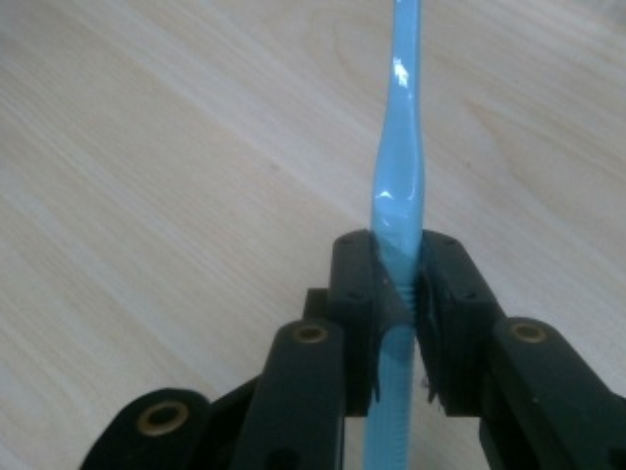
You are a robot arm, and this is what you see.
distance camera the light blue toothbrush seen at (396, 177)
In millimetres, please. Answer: 94
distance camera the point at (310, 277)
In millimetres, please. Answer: 167
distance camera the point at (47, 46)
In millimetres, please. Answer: 216
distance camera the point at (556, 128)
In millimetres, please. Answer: 166
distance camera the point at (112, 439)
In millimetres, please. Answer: 55
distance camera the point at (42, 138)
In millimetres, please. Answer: 203
